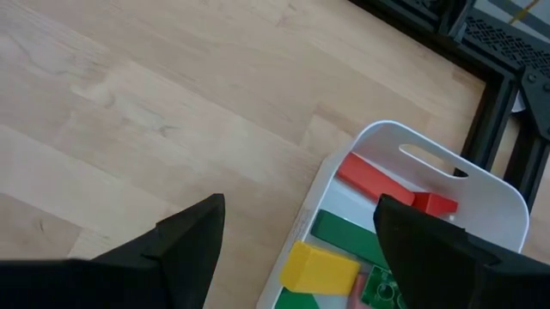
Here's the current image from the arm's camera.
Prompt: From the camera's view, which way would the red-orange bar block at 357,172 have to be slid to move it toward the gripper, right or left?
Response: left

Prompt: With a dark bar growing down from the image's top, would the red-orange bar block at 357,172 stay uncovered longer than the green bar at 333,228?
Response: no

